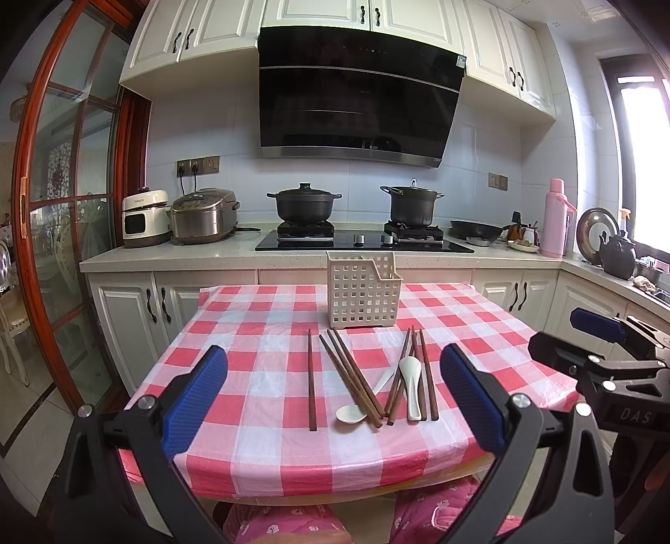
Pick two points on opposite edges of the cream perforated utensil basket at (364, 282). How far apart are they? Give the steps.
True size ≈ 14.4 cm
Edge pixels: (328, 290), (400, 289)
Size in pixels = sqrt((400 - 328)^2 + (290 - 289)^2) = 72 px
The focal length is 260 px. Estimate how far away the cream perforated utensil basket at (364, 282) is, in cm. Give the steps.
Depth = focal length * true size / size in pixels = 260 * 14.4 / 72 = 52.0 cm
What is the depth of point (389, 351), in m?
0.44
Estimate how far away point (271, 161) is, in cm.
118.4
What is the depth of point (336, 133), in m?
1.04
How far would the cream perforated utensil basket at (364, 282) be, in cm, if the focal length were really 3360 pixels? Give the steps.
Depth = focal length * true size / size in pixels = 3360 * 14.4 / 72 = 672.0 cm
